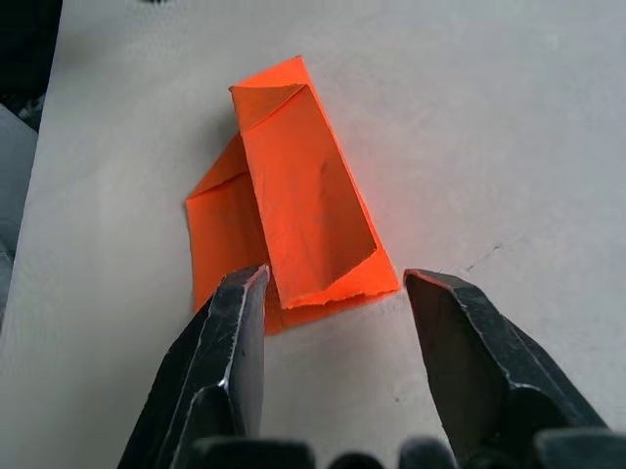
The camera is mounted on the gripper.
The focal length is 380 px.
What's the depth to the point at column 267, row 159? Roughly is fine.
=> Close to 14 centimetres.
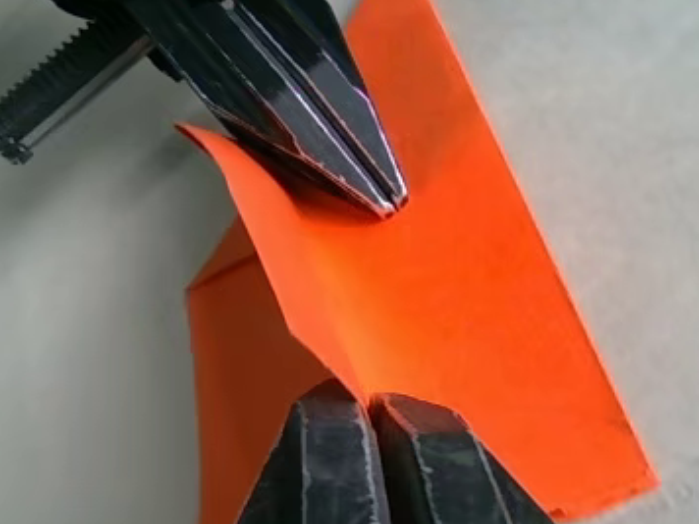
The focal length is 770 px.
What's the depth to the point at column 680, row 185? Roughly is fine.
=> Close to 13 centimetres.
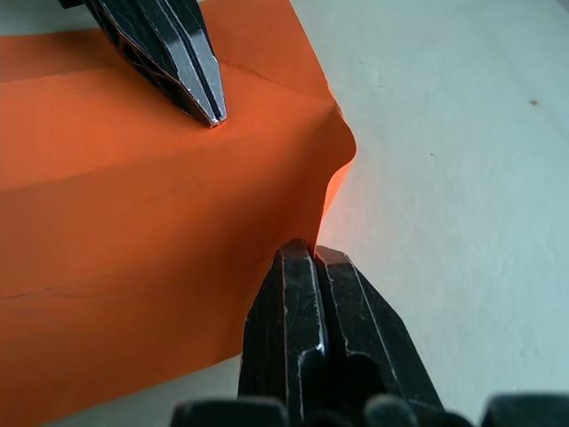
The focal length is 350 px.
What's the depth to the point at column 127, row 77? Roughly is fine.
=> Close to 13 centimetres.
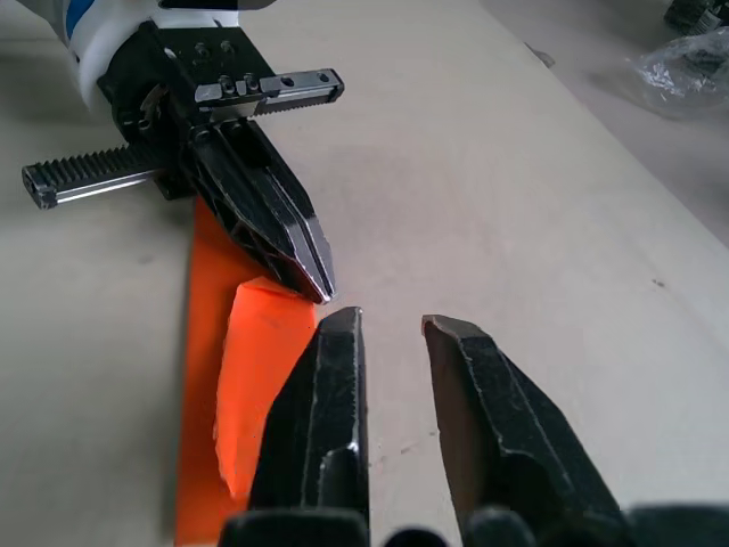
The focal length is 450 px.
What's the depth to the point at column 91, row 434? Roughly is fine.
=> Close to 13 centimetres.
